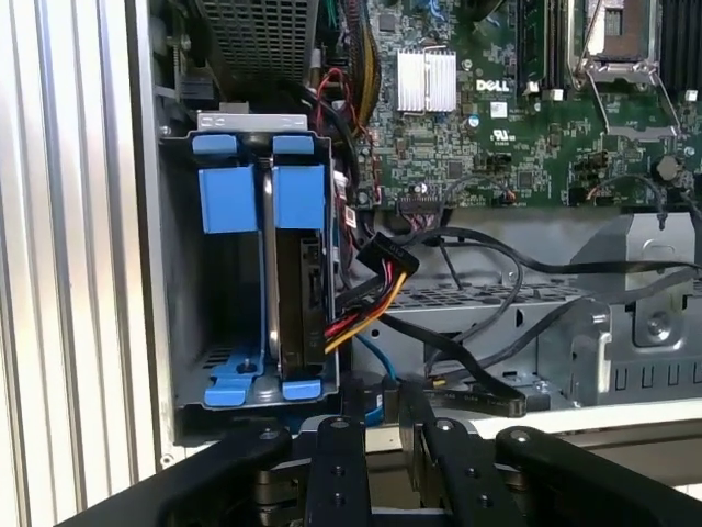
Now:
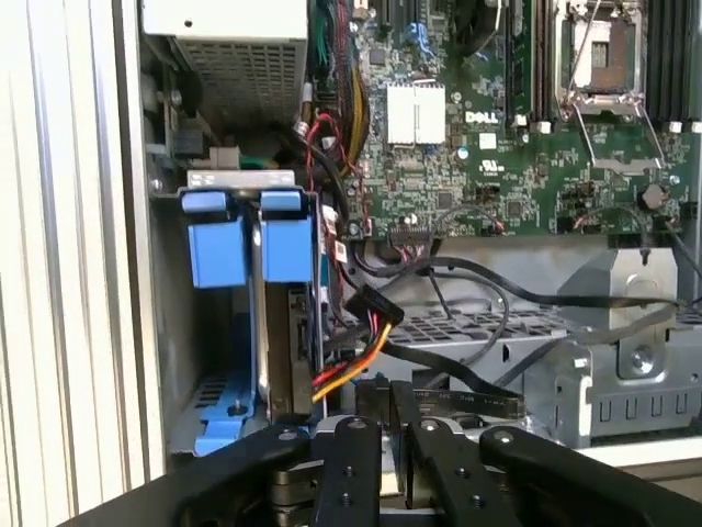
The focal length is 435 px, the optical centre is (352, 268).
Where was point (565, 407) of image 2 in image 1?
[582, 367]
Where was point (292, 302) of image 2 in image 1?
[304, 251]
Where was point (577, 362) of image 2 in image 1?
[596, 318]
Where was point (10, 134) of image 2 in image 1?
[15, 100]
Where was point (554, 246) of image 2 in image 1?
[566, 219]
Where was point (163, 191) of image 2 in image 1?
[173, 135]
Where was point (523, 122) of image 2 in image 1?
[536, 89]
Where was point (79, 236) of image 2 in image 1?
[85, 205]
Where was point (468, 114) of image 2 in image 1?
[479, 82]
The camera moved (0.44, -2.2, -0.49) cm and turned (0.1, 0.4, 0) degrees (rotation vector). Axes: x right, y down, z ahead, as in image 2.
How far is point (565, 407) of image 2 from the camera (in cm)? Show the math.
Same point in image 1: (582, 367)
Lens distortion: small
With the camera's turn undone = (582, 367) rotated by (-0.1, -0.4, 0) degrees = (578, 367)
Shift in y = 367 - 407 = -40 px
Pixels from centre = 367 - 268 = 99 px
Depth = (focal length * move down - pixels from centre * move ahead) / shift = (435 * (-2.2) - 99 * (-0.49)) / (-40) = (-957 - (-48.51)) / (-40) = -908.49 / (-40) = 22.7 cm
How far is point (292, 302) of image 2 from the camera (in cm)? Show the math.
Same point in image 1: (304, 251)
Lens distortion: small
With the camera's turn undone = (304, 251) rotated by (-0.1, -0.4, 0) degrees = (301, 252)
Shift in y = 252 - 302 = -50 px
Pixels from centre = 252 - 268 = -16 px
Depth = (focal length * move down - pixels from centre * move ahead) / shift = (435 * (-2.2) - (-16) * (-0.49)) / (-50) = (-957 - 7.84) / (-50) = -964.84 / (-50) = 19.3 cm
